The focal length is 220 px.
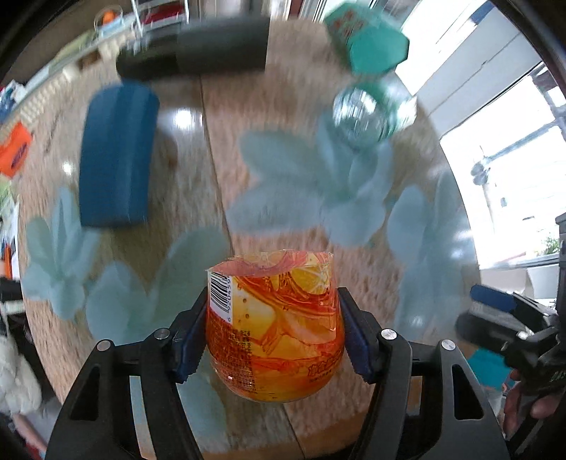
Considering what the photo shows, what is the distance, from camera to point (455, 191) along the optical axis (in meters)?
0.227

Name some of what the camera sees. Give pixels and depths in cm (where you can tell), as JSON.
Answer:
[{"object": "black tumbler", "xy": [198, 46]}, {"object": "orange plastic cup", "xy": [276, 326], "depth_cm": 6.3}, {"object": "teal hexagonal box", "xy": [368, 39]}, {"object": "blue cup", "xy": [115, 159], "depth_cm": 11.3}, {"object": "green label", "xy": [368, 113], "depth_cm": 16.6}]

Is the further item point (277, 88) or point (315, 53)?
point (315, 53)

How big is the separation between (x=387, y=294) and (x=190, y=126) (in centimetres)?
24.9

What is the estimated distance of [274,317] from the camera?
2.50 inches

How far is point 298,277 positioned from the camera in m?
0.067

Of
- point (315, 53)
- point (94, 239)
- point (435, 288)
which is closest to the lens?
point (94, 239)

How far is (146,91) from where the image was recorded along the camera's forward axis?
0.122 m

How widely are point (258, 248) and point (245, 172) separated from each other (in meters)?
0.067

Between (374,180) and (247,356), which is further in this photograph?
(374,180)

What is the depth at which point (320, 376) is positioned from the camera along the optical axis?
0.215 feet

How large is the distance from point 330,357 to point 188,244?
0.138m

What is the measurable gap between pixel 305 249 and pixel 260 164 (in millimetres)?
84

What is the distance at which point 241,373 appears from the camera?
0.065 m

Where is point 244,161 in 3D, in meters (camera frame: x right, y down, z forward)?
(-0.030, -0.065, 0.184)

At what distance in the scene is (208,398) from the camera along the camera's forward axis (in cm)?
14.2

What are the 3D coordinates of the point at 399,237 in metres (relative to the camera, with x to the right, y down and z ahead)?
(0.122, 0.003, 0.195)

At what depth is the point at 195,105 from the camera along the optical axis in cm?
18.7
